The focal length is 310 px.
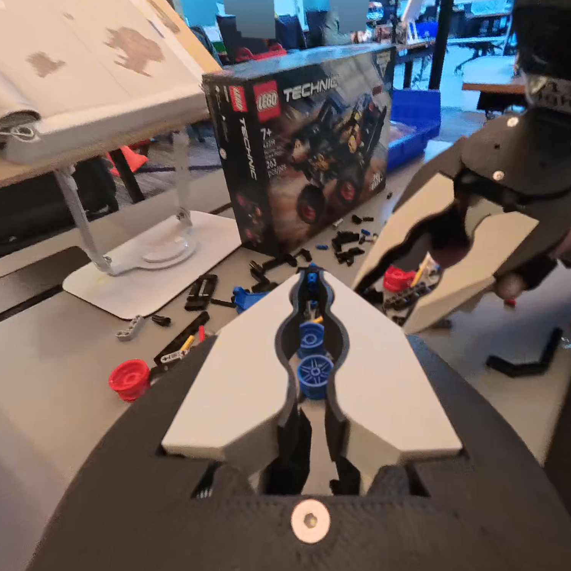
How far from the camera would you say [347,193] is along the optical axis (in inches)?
18.01

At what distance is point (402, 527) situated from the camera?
44 mm

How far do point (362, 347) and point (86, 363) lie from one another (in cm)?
31.4

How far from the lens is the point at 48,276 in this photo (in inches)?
17.72

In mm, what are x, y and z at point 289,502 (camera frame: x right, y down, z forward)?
(1, 37, 49)

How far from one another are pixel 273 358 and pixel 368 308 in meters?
0.040

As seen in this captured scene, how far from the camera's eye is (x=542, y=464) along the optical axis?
177 millimetres

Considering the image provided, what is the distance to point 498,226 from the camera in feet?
0.568

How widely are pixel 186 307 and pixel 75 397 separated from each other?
12.5 cm

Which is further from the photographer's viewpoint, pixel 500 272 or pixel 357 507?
pixel 500 272

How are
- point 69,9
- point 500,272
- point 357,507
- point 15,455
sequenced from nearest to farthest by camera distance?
point 357,507
point 500,272
point 15,455
point 69,9

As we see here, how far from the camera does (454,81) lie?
176.86 inches

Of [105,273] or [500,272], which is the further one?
[105,273]

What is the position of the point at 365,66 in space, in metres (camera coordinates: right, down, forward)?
(0.101, -0.266, 0.391)

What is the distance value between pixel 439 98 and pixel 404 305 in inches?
20.41

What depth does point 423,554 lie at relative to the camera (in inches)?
1.61

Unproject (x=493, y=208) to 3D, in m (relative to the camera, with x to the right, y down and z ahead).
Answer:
(0.137, -0.050, 0.194)

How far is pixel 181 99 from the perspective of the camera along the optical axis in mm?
349

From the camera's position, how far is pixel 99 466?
6.2 centimetres

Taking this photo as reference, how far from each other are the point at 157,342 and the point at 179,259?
140mm

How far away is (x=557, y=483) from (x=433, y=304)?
0.422 feet

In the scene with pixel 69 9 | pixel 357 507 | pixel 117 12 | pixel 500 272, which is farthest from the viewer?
pixel 117 12
